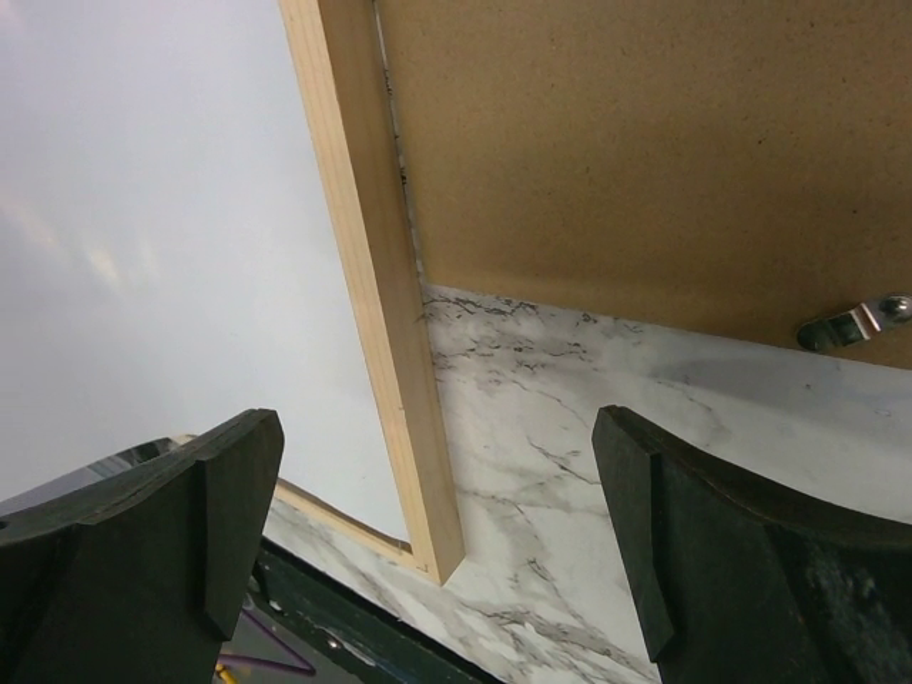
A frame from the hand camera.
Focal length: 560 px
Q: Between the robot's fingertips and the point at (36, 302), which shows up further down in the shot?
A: The robot's fingertips.
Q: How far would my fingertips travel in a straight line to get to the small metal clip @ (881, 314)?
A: 4.1 in.
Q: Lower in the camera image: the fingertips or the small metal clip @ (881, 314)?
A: The fingertips.
